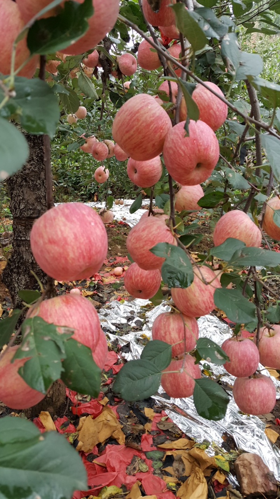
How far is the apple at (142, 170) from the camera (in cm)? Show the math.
Opposite edges: (127, 171), (162, 171)
True size ≈ 9.3 cm
Apparent size = 162 - 127 = 35 px
Focal length ≈ 330 px
Distance = focal length × true size / apparent size = 330 × 9.3 / 35 = 87.7 cm
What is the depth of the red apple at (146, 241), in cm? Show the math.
Opposite edges: (164, 221), (136, 263)
True size ≈ 11.2 cm
Apparent size = √((164 - 136)² + (263 - 221)²) = 50 px
Distance = focal length × true size / apparent size = 330 × 11.2 / 50 = 73.9 cm
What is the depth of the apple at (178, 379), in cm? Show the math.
Opposite edges: (186, 354), (186, 397)
True size ≈ 10.9 cm
Apparent size = 397 - 354 = 43 px
Distance = focal length × true size / apparent size = 330 × 10.9 / 43 = 83.7 cm
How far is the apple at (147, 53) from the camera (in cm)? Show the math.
Opposite edges: (145, 40), (145, 69)
True size ≈ 9.5 cm
Apparent size = 69 - 40 = 29 px
Distance = focal length × true size / apparent size = 330 × 9.5 / 29 = 108.1 cm
